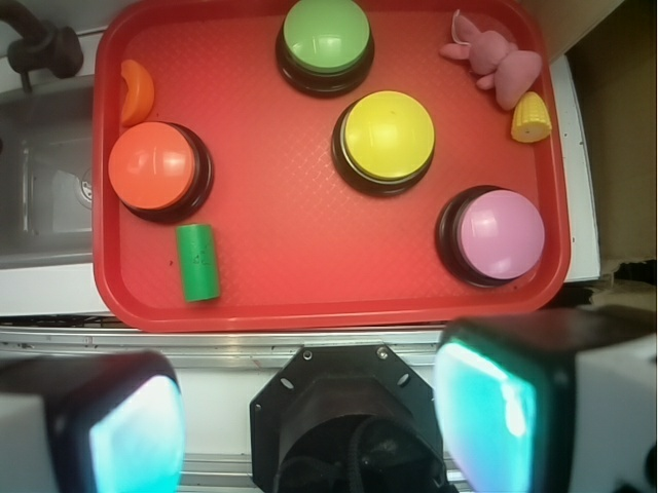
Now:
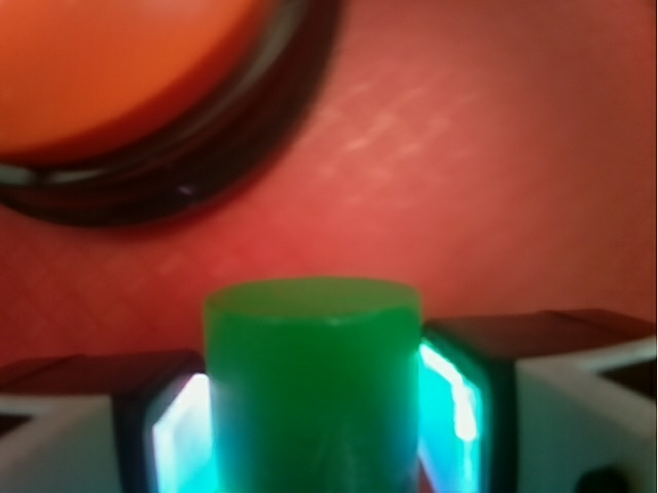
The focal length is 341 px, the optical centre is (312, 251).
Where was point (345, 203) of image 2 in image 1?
[223, 208]
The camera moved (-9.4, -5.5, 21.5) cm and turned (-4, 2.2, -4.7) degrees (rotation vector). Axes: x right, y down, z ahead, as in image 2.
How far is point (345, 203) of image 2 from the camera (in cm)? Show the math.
Match in image 1: (223, 208)
Lens distortion: small
With the camera's turn undone = (223, 208) rotated by (4, -2.2, 4.7) degrees = (213, 175)
Shift in x = 213 - 345 = -132 px
Pixels from centre = 213 - 312 = -99 px
Depth = (focal length * move right - pixels from centre * move ahead) / shift = (341 * (-9.4) - (-99) * 21.5) / (-132) = (-3205.4 - (-2128.5)) / (-132) = -1076.9 / (-132) = 8.2 cm
